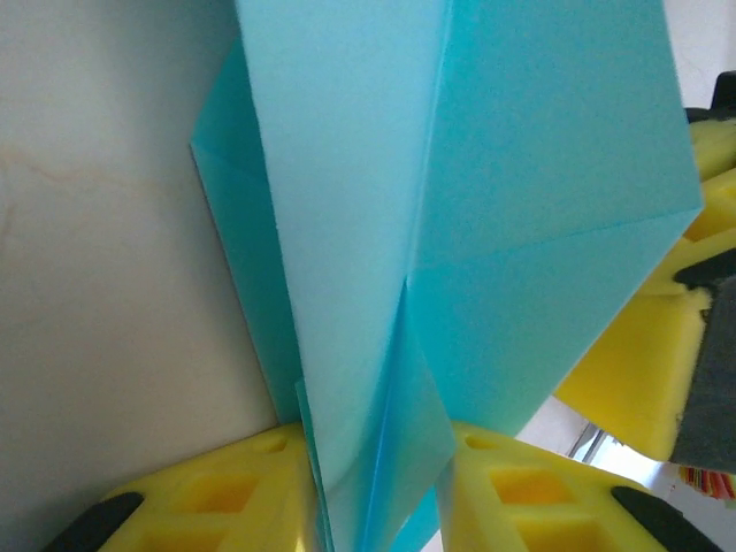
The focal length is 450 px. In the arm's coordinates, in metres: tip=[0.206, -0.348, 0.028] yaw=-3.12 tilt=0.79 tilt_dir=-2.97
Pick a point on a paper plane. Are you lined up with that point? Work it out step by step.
Paper plane: pixel (460, 230)
Where the gripper would land, going straight down: (376, 443)
Offset right in the picture: about 0.008 m
Offset up in the picture: about 0.045 m
Picture right, in the arm's axes = (cos(yaw), sin(yaw)) = (cos(-3.12), sin(-3.12)) = (-1.000, -0.022)
Picture up, in the arm's axes = (-sin(yaw), cos(yaw)) = (0.022, -1.000)
Move = offset right * picture right + offset up * picture up = 0.008 * (-1.000, -0.022) + 0.045 * (0.022, -1.000) = (-0.007, -0.045) m
Target = tip + move = (0.206, -0.348) + (-0.007, -0.045) = (0.199, -0.393) m
Distance to move = sqrt((-0.007)^2 + (-0.045)^2) = 0.046 m
Lined up (within 0.02 m)? 0.046 >= 0.02, so no
